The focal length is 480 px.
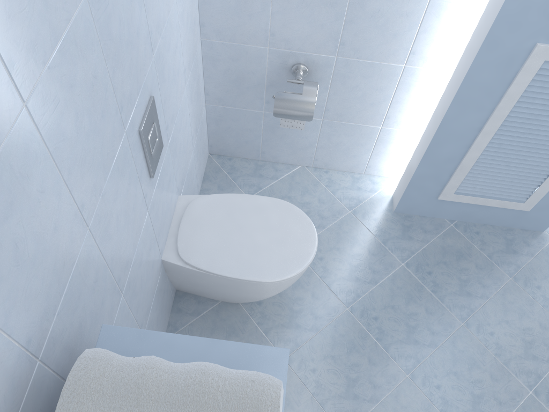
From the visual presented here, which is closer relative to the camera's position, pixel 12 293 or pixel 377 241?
pixel 12 293

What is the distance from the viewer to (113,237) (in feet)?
3.53

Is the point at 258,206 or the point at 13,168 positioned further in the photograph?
the point at 258,206

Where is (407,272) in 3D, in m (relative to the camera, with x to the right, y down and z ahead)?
(0.57, 0.29, 2.04)

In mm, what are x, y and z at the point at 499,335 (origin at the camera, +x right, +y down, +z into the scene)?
(905, 519, 1912)

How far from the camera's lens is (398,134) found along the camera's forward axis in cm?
205

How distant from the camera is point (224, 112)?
6.76 feet

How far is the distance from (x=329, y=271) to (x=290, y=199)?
1.29 ft

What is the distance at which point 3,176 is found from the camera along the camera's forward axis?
2.01ft

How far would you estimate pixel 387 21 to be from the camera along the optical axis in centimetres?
161

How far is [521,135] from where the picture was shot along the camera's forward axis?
1.70 m

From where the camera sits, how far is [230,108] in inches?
80.1

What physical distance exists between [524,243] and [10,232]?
2127 mm

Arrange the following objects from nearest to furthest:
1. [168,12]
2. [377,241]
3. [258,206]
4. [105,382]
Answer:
[105,382]
[168,12]
[258,206]
[377,241]

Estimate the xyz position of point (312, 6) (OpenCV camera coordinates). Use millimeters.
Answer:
(128, -668, 1590)

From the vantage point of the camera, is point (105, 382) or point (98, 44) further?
point (98, 44)

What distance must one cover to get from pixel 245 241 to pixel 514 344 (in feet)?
3.85

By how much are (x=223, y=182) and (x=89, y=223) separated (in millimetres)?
1316

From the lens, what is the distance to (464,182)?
1.95 m

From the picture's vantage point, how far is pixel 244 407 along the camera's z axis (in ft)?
2.29

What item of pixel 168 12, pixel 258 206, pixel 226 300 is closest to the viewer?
pixel 168 12

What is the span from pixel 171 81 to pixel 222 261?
0.60 meters

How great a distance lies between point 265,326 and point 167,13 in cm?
118
